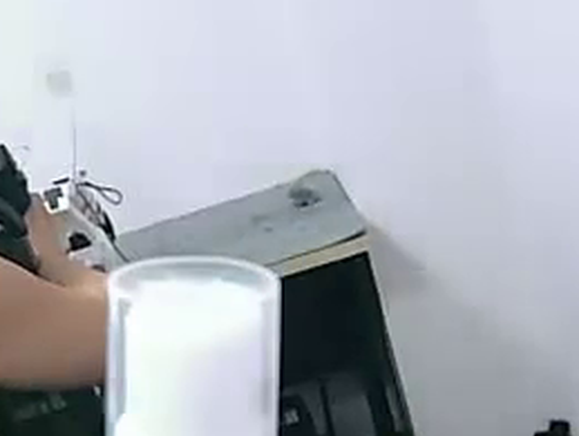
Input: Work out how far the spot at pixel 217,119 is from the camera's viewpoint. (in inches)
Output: about 72.1in
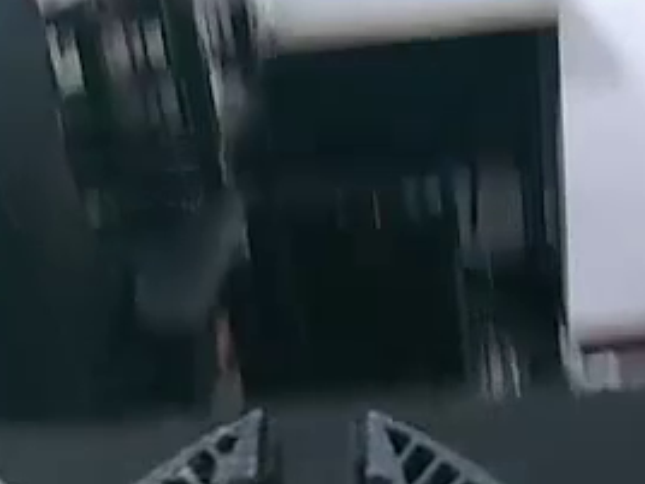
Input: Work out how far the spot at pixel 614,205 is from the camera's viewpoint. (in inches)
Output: about 71.1in
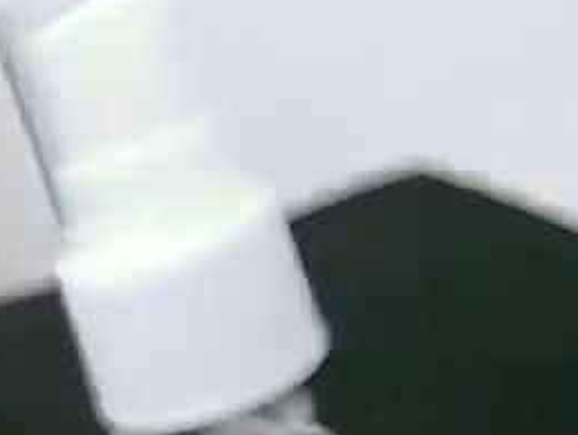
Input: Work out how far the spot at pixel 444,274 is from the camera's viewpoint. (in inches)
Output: about 14.9in
